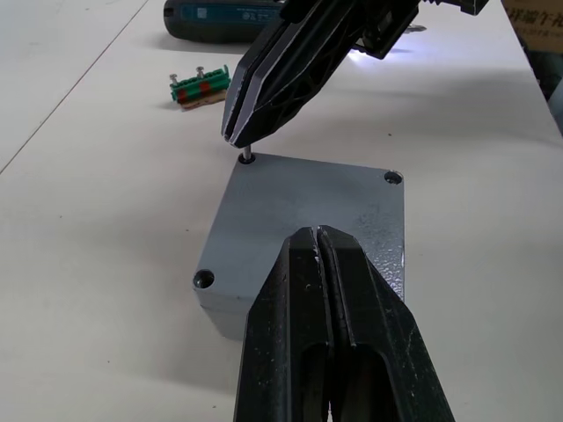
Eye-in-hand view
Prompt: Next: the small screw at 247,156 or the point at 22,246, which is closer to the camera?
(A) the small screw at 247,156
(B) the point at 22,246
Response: A

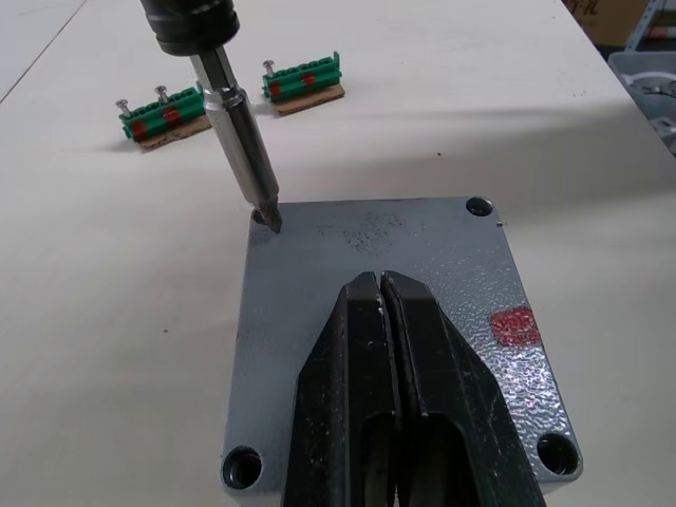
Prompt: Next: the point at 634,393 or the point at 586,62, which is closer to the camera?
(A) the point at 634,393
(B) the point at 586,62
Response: A

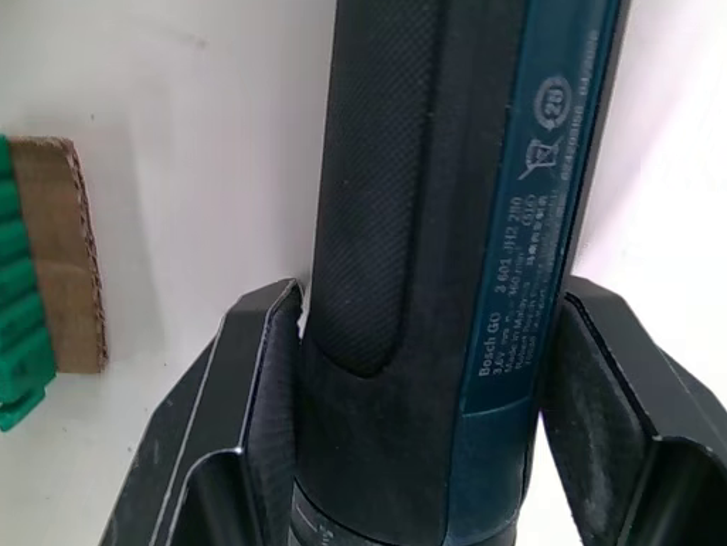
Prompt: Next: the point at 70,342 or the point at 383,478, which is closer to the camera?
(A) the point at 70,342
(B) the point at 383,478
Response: B

